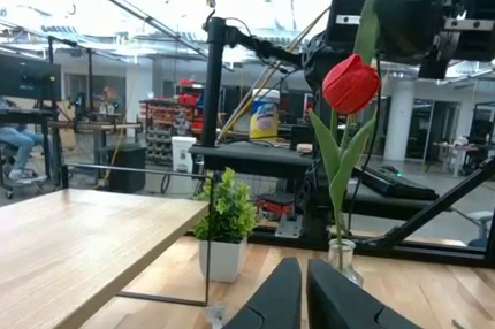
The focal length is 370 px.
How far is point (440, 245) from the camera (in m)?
0.82
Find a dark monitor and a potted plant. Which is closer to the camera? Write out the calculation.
Dark monitor: at (20, 77), depth ≈ 337.6 cm
Potted plant: at (235, 209), depth ≈ 59.4 cm
Comparison: 59.4 < 337.6
Closer to the camera: potted plant
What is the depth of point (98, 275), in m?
0.27
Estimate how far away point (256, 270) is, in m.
0.68
